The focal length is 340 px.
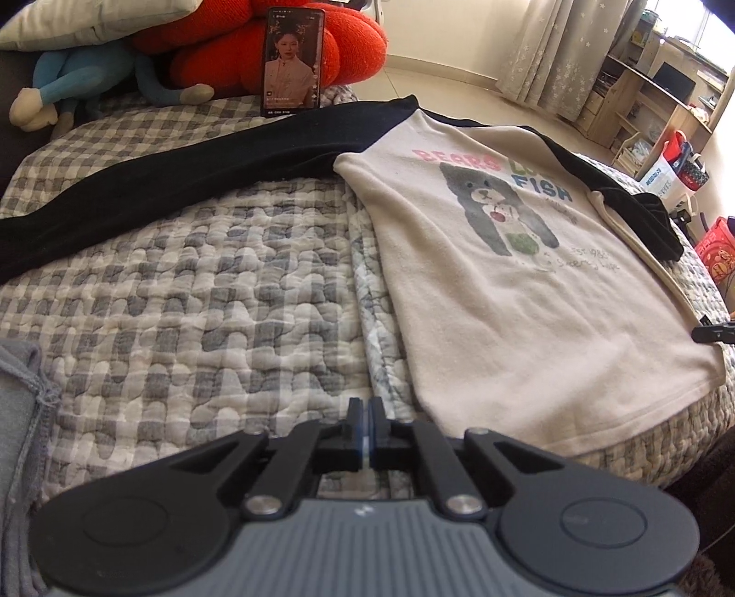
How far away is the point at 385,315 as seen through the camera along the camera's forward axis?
21.3 cm

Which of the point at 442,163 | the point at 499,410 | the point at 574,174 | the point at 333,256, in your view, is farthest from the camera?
the point at 574,174

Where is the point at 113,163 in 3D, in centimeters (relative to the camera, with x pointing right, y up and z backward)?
(-27.3, 17.5, -27.0)

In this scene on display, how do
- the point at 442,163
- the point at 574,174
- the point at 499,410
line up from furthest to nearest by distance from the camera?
the point at 574,174 > the point at 442,163 > the point at 499,410

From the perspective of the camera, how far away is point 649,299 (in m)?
0.266

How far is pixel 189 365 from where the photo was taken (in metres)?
0.188

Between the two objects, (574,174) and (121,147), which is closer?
(121,147)

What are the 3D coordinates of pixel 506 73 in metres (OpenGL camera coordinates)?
(0.950, 1.654, -1.681)

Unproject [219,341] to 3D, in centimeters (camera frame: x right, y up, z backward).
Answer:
(-8.8, -1.1, -19.8)

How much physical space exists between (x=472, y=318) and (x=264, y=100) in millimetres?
355

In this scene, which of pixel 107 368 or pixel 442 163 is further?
pixel 442 163

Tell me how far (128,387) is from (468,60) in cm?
254.6

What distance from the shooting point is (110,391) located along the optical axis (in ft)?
0.557

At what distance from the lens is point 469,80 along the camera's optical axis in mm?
1828

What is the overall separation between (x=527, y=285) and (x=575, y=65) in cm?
241.8

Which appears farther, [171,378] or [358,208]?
[358,208]

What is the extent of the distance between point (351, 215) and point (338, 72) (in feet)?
0.996

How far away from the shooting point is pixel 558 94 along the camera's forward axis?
65.04 inches

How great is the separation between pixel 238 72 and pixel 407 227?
1.145 ft

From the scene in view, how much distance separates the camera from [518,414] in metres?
0.169

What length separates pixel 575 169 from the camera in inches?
13.47

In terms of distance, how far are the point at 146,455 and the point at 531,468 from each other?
0.186 metres

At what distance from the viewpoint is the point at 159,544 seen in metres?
0.043
